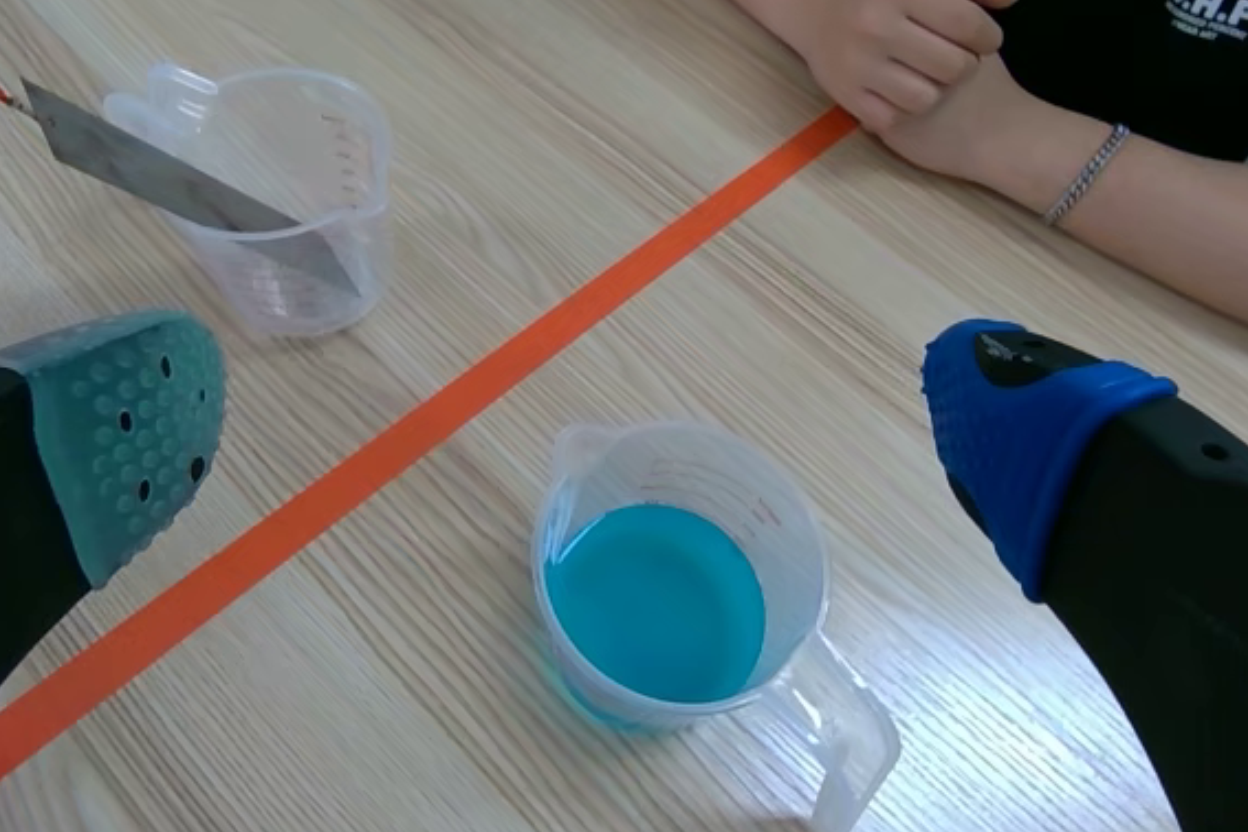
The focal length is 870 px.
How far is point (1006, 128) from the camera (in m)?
0.478
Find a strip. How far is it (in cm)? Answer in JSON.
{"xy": [60, 701], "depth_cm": 29.2}
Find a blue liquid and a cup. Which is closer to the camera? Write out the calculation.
Blue liquid: at (657, 595), depth ≈ 32.6 cm
Cup: at (296, 135), depth ≈ 37.8 cm
Depths: 32.6 < 37.8
Answer: blue liquid
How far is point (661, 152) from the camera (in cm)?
48.7
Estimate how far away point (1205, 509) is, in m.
0.071
